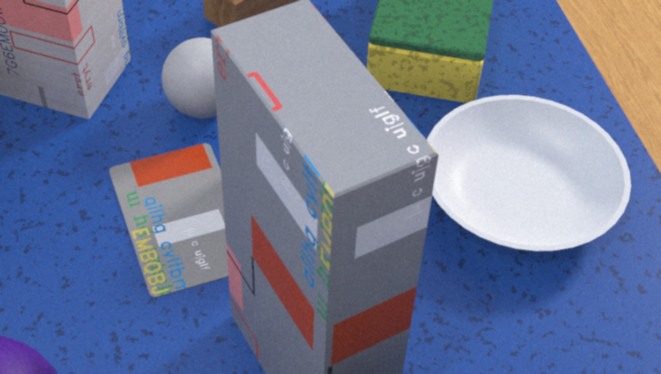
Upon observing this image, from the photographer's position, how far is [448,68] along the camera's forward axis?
55.6 centimetres

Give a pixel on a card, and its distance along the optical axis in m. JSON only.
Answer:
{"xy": [174, 217], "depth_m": 0.515}

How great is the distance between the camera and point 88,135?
550 millimetres

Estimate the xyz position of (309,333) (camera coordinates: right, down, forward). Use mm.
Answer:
(-7, 53, 375)

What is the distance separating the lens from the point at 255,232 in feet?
1.281

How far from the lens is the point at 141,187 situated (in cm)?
52.7

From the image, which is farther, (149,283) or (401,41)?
(401,41)

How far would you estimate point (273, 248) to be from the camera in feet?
1.233

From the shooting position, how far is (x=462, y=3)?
57.1cm

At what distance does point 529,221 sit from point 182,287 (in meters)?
0.173

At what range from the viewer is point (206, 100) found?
21.04 inches

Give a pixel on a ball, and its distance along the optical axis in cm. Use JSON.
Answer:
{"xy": [191, 79], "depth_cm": 53.0}

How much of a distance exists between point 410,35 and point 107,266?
198 mm

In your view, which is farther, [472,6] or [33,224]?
[472,6]

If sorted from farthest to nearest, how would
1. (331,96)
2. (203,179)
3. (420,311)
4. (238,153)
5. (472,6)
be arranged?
1. (472,6)
2. (203,179)
3. (420,311)
4. (238,153)
5. (331,96)

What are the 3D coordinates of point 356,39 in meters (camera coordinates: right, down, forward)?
(0.015, -0.086, 0.606)

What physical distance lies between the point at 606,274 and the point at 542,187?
0.057m

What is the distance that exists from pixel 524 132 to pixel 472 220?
0.069 meters

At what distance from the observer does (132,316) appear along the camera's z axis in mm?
477
